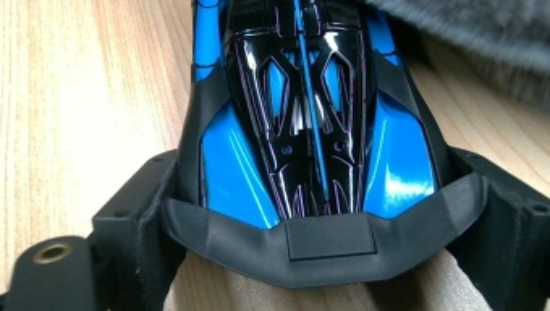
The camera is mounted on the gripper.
(1) If you measured from the camera, would pixel (151,140) or pixel (172,195) be closer?
a. pixel (151,140) b. pixel (172,195)
Solution: b
(2) If you measured from the camera, would pixel (39,75) or pixel (240,115) be closer?
a. pixel (240,115) b. pixel (39,75)
Solution: a
(3) Find the distance between pixel (235,279) and pixel (481,133).
a. 9.3 cm b. 14.3 cm
Solution: a
(4) depth from camera for pixel (46,213)
a. 6.6 cm b. 4.1 cm c. 10.8 cm
Solution: c
(5) Estimate depth: pixel (481,133).
a. 19.8 cm b. 11.8 cm c. 33.3 cm
Solution: b
(6) Compute the norm of the vector from pixel (151,140) to pixel (46,213).
a. 6.2 cm b. 17.0 cm c. 10.3 cm d. 3.7 cm
Solution: d
(7) Could you estimate how far pixel (235,279) is from the camera?
a. 9.8 cm b. 21.2 cm c. 45.9 cm
Solution: a
